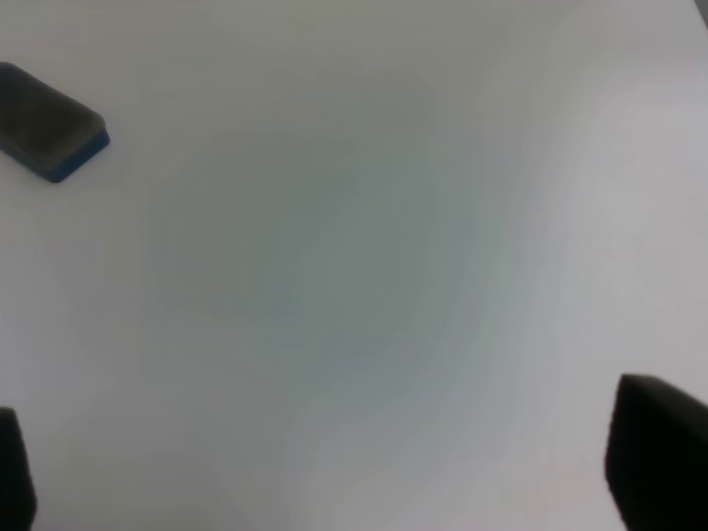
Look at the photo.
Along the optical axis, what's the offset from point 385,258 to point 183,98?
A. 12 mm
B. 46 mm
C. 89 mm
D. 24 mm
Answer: C. 89 mm
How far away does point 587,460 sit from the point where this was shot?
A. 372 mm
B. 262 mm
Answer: A. 372 mm
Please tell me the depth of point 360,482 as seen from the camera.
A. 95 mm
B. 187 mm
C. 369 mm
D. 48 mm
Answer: C. 369 mm
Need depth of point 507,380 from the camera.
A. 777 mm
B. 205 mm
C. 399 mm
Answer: C. 399 mm
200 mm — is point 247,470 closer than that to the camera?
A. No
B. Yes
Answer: A. No
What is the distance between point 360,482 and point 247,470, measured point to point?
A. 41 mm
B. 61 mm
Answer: B. 61 mm
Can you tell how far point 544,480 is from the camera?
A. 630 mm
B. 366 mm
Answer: B. 366 mm
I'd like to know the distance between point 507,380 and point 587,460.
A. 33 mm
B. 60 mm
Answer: B. 60 mm
